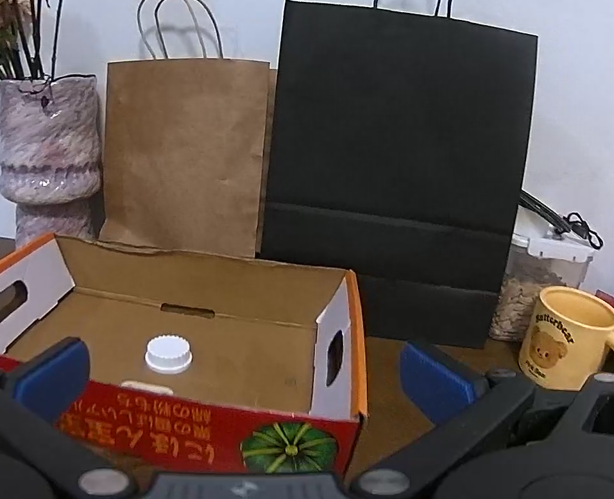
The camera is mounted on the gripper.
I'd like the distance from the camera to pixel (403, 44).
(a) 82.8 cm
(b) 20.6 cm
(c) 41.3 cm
c

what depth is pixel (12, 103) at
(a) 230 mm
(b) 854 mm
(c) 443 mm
c

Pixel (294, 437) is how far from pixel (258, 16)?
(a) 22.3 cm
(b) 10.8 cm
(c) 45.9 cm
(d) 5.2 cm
c

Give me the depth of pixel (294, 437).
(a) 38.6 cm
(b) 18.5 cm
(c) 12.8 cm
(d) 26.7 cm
d

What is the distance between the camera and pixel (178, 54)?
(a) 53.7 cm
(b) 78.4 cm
a

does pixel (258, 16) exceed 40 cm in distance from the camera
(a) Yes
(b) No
a

